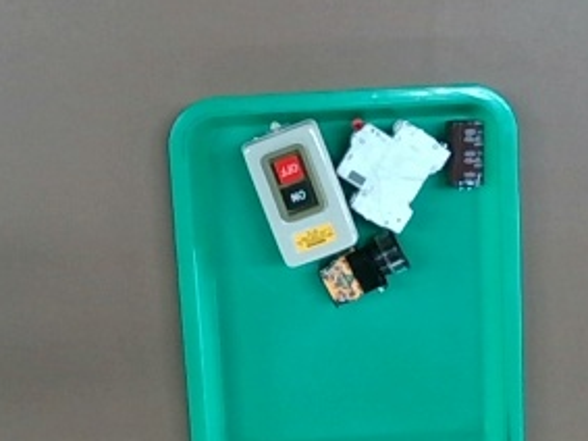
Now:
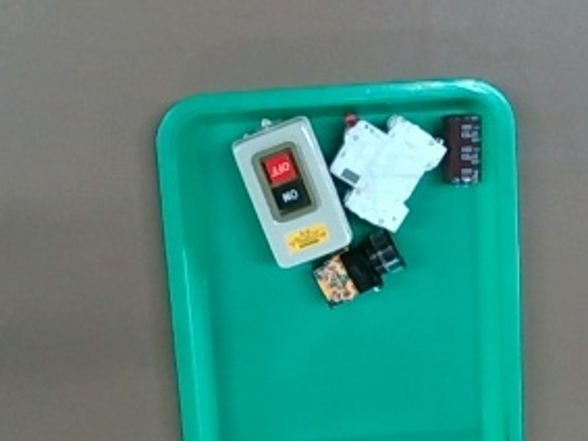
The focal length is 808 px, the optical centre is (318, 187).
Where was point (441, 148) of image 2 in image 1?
[445, 152]
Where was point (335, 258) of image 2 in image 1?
[341, 259]
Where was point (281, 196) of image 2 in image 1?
[289, 197]
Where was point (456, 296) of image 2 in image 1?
[458, 297]
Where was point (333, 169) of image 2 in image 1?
[340, 171]
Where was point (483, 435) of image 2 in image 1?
[484, 435]
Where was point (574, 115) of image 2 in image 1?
[574, 121]
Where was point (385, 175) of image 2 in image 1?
[390, 178]
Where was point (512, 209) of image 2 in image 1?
[513, 212]
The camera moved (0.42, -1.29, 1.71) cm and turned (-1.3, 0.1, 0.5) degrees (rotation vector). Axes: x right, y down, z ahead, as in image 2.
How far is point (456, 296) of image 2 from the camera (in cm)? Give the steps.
Match in image 1: (458, 297)
Lens distortion: small
Without the rotation = (458, 297) rotated by (1.3, -0.1, -0.5) degrees = (457, 277)
Parallax in y = 277 - 296 = -19 px
Pixels from centre = 277 - 187 = 90 px
Depth = (focal length × move down - pixels from centre × move ahead) / parallax = (808 × (-1.29) - 90 × 1.71) / (-19) = (-1042.32 - 153.9) / (-19) = -1196.22 / (-19) = 63.0 cm
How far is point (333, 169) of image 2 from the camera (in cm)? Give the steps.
Match in image 1: (340, 171)
Lens distortion: small
Without the rotation = (340, 171) rotated by (1.3, -0.1, -0.5) degrees = (338, 152)
Parallax in y = 152 - 169 = -17 px
Pixels from centre = 152 - 187 = -35 px
Depth = (focal length × move down - pixels from centre × move ahead) / parallax = (808 × (-1.29) - (-35) × 1.71) / (-17) = (-1042.32 - (-59.85)) / (-17) = -982.47 / (-17) = 57.8 cm
